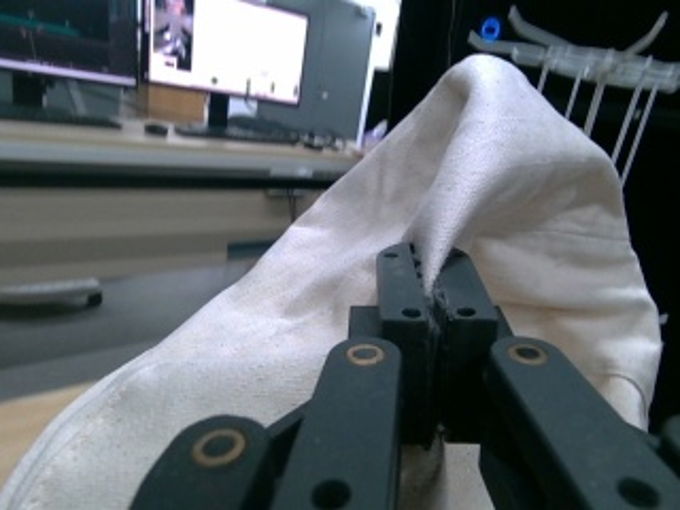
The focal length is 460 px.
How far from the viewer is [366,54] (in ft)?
16.89

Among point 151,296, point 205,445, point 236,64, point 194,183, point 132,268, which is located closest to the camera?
point 205,445

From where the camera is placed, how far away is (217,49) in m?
1.80

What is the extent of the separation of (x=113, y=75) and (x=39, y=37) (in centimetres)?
22.1

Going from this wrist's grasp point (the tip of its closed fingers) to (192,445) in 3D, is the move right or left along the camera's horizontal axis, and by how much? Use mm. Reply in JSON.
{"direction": "left", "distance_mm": 35}

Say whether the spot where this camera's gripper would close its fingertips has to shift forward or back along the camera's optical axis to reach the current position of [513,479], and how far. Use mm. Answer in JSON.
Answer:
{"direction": "back", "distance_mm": 45}

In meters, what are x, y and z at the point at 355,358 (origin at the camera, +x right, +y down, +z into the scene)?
(0.003, 0.016, 0.072)

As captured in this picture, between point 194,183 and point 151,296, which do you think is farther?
point 151,296

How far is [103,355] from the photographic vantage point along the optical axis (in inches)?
65.11

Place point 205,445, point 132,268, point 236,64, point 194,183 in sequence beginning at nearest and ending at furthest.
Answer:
point 205,445 → point 194,183 → point 132,268 → point 236,64

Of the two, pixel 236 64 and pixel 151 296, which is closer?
pixel 236 64

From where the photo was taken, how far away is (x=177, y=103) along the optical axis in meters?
2.07

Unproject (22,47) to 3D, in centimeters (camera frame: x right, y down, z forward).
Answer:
(-98.5, -64.6, 150.0)

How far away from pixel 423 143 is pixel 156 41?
1799 millimetres

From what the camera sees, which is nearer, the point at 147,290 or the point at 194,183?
the point at 194,183

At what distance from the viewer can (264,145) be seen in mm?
1735

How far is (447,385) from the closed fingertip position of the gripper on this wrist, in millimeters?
34

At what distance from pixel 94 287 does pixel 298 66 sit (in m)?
1.26

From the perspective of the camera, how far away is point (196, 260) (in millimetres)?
1621

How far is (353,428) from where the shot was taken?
57 millimetres

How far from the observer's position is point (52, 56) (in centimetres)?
154.5

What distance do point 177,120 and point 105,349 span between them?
3.249ft

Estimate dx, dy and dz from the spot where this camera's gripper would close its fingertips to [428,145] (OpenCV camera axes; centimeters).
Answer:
(1.6, -4.9, 6.1)

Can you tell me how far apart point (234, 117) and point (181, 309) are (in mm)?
986

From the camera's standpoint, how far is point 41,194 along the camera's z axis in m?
1.30

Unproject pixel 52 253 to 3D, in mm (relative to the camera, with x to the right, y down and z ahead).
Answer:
(-817, -3, 1368)

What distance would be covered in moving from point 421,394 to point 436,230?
4.4 centimetres
